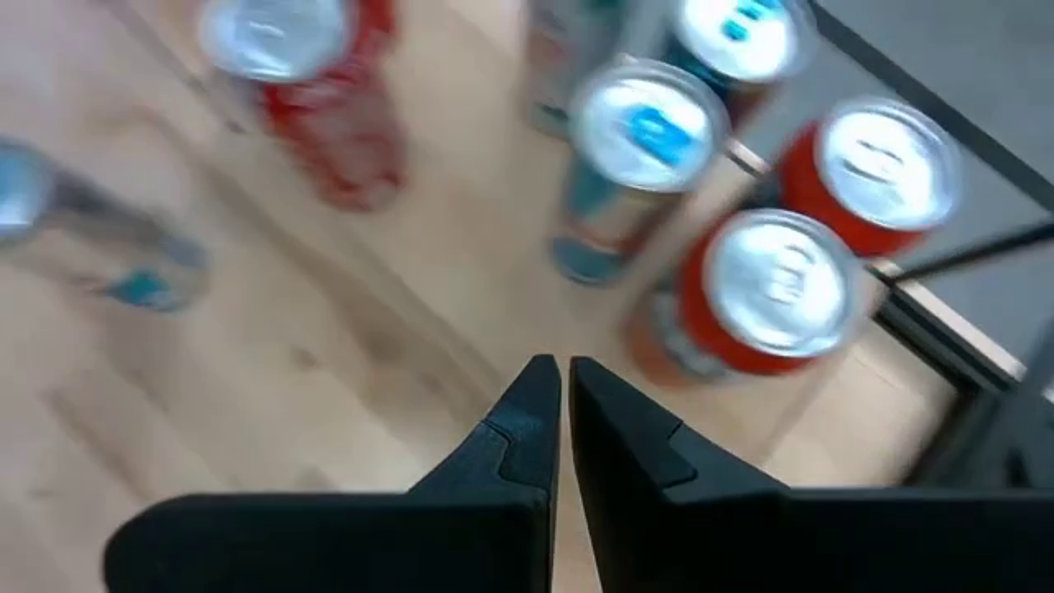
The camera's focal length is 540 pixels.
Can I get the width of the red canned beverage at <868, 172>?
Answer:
approx. 61 mm
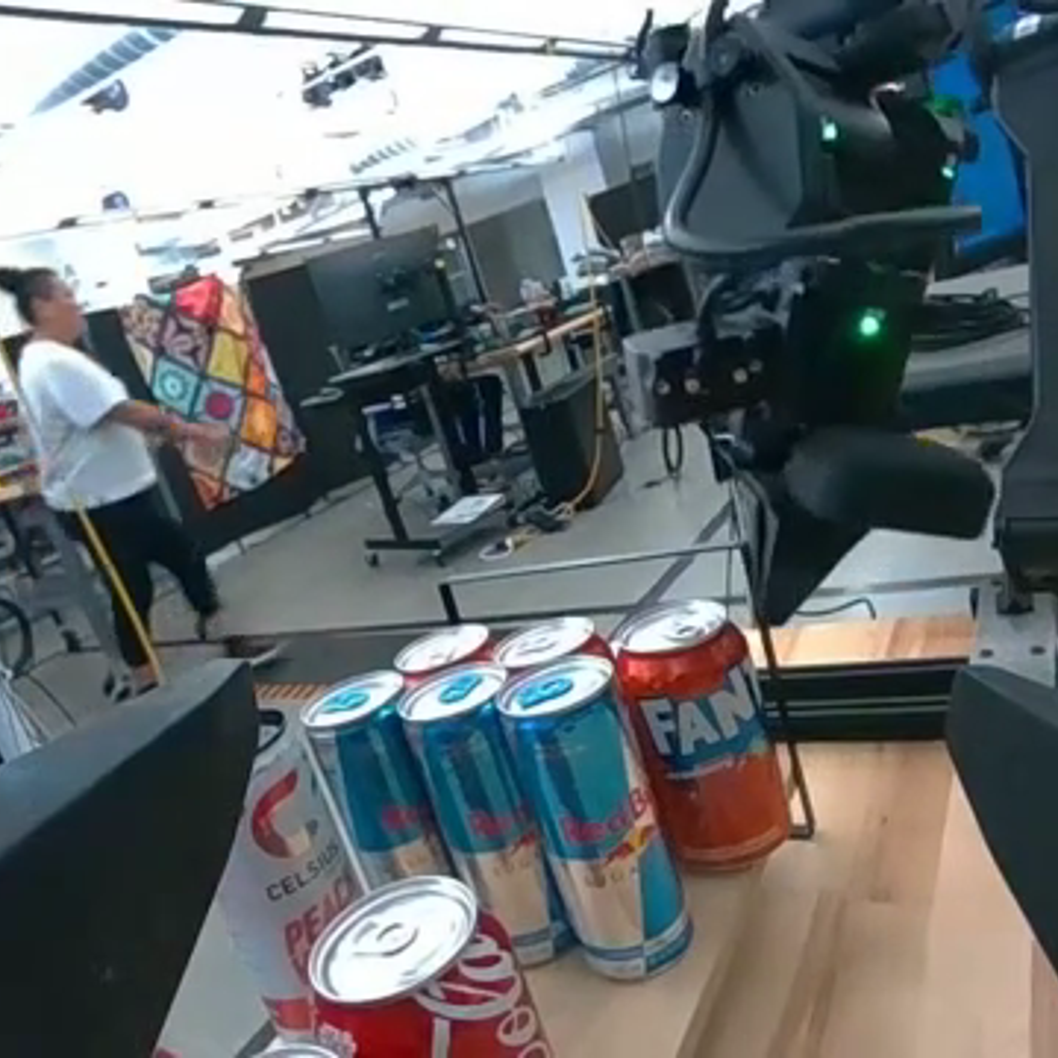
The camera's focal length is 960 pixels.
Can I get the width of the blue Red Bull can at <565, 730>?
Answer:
approx. 49 mm
